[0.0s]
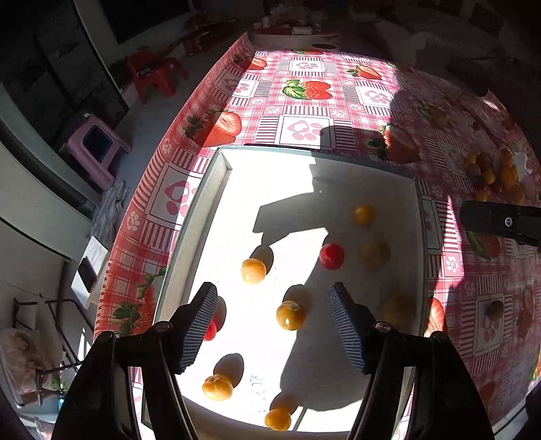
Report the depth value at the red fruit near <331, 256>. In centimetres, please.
15.9 centimetres.
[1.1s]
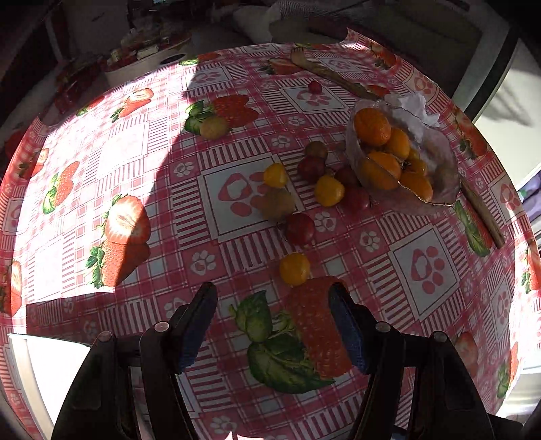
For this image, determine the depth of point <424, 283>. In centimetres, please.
14.0 centimetres.
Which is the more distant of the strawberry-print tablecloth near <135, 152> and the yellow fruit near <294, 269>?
The strawberry-print tablecloth.
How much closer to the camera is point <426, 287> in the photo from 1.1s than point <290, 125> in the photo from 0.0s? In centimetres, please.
11.4 centimetres.
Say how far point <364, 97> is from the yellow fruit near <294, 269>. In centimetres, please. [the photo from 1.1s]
26.9 centimetres.
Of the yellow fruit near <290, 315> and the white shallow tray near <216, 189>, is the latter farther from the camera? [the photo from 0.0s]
Yes.
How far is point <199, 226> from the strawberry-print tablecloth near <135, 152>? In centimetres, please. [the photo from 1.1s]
13.0 centimetres.
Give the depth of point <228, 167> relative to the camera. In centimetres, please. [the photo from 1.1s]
17.5 centimetres.
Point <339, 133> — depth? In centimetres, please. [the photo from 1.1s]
20.1 centimetres.
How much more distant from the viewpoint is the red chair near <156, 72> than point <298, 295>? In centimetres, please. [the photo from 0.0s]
96.8 centimetres.
